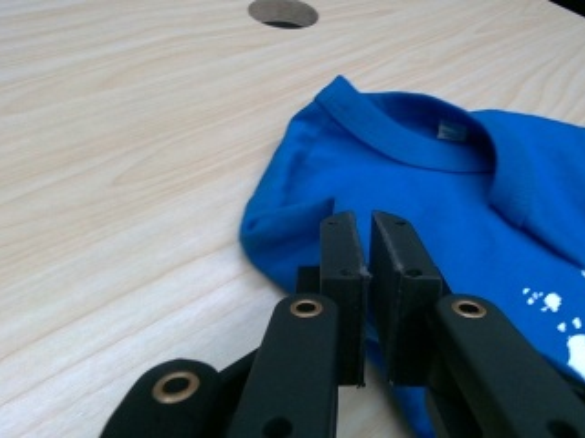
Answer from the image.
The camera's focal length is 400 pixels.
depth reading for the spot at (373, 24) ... 28.3 cm
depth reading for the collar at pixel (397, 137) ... 18.6 cm
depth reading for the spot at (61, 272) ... 14.1 cm
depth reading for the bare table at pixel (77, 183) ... 16.7 cm
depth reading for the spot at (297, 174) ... 17.2 cm
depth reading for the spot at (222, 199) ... 16.7 cm
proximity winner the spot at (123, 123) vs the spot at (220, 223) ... the spot at (220, 223)
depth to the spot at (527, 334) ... 13.4 cm
